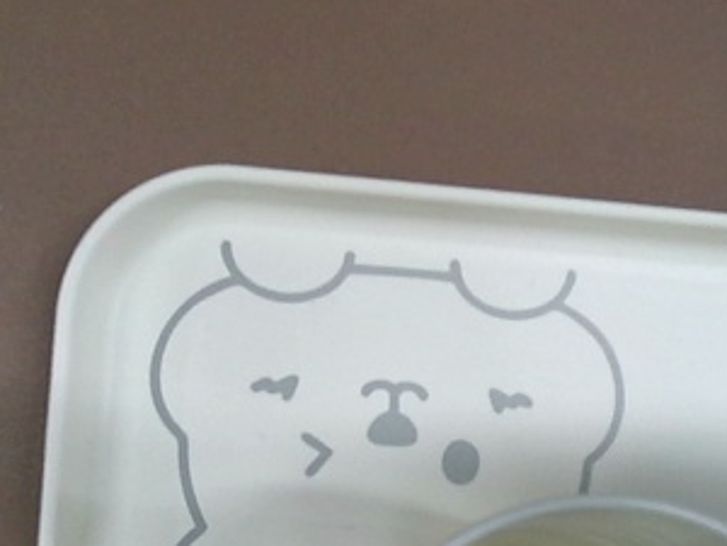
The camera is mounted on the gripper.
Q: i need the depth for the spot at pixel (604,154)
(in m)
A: 0.219 m
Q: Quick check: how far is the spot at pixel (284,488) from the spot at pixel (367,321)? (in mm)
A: 40 mm
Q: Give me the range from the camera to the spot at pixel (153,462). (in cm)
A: 19.4 cm
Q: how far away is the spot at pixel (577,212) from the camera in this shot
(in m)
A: 0.208 m
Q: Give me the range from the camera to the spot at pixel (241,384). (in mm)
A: 198 mm
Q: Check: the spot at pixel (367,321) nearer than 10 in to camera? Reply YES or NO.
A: YES
